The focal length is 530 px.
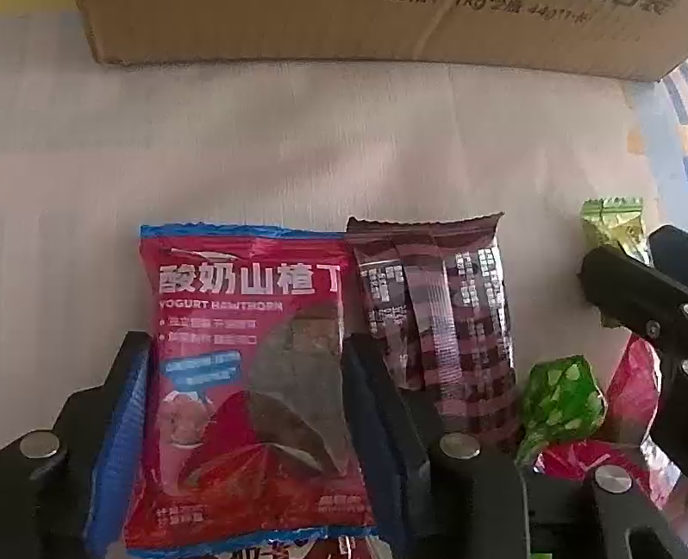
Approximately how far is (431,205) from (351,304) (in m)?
0.043

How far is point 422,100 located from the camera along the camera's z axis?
0.164 m

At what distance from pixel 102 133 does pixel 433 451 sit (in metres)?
0.122

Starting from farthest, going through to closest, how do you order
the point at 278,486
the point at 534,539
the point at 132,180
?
the point at 132,180 → the point at 278,486 → the point at 534,539

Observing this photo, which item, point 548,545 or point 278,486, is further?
point 278,486

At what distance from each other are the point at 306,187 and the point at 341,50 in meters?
0.045

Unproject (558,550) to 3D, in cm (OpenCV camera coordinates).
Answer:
(3.7, 4.6, 7.6)

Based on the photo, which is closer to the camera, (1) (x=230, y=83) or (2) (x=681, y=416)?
(2) (x=681, y=416)

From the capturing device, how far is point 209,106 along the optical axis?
0.480 feet

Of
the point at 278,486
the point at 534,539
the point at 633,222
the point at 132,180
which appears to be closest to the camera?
the point at 534,539

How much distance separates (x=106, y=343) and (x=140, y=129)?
62 mm

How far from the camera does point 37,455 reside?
0.070 m

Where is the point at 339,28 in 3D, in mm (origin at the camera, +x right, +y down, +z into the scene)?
(0, -71, 140)

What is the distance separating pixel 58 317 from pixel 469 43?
148 mm

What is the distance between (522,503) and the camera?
2.82 inches

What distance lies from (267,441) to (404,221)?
0.074m

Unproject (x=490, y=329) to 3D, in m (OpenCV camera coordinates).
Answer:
(0.041, 0.014, 0.143)

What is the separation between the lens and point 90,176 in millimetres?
133

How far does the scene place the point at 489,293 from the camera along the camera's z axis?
0.478 feet

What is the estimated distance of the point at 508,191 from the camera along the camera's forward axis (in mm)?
165

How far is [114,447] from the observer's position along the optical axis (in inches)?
3.19

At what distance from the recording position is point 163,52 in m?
0.136

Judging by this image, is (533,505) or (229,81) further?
(229,81)
